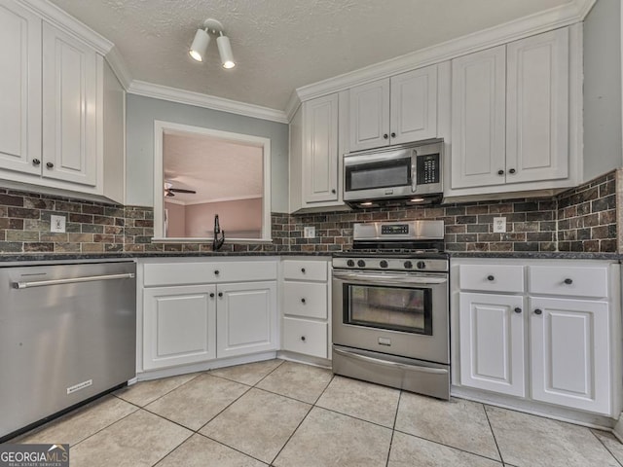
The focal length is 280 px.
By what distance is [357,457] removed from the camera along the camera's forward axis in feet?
3.99

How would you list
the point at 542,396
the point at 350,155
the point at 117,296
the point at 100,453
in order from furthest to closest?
the point at 350,155, the point at 117,296, the point at 542,396, the point at 100,453

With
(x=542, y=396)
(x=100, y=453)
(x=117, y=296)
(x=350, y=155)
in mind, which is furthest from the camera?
(x=350, y=155)

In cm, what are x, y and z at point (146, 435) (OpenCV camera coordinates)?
(-79, 97, 137)

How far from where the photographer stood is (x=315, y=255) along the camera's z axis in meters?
2.19

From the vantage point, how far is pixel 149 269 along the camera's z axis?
1.94 m

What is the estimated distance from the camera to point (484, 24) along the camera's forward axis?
5.72ft

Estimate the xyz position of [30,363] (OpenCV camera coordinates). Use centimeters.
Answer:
(-135, 62, 136)

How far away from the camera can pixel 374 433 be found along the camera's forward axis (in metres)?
1.38

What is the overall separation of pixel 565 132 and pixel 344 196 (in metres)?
1.39

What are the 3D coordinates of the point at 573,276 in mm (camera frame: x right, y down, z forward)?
(1318, 218, 1424)

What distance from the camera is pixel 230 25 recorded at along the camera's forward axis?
1.70 metres

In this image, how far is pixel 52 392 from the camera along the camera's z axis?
143cm

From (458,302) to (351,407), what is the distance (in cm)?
87

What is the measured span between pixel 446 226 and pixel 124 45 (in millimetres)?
2581

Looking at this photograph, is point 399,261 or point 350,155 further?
point 350,155

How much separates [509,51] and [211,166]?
174 inches

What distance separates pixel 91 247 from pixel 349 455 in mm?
2117

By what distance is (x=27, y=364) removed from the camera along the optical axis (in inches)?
53.2

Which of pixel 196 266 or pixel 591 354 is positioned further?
pixel 196 266

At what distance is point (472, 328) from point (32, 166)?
261 cm

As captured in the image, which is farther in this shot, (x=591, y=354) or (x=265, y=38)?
(x=265, y=38)

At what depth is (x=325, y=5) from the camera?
5.15 ft
